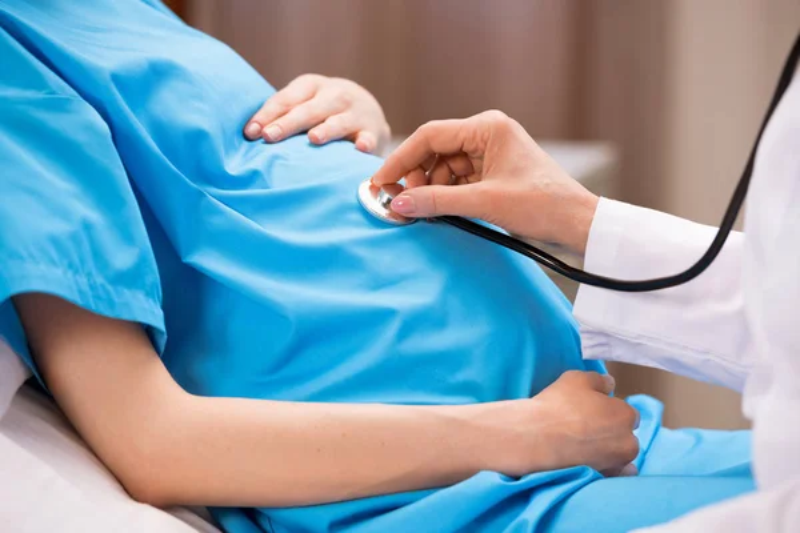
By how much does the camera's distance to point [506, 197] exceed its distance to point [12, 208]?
Approx. 14.7cm
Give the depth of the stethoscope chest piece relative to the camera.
Approx. 111.6cm
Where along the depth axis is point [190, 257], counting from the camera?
Approx. 105.6cm
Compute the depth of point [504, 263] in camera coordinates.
Approx. 112.1cm
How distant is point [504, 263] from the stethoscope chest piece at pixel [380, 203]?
Approx. 11.2cm
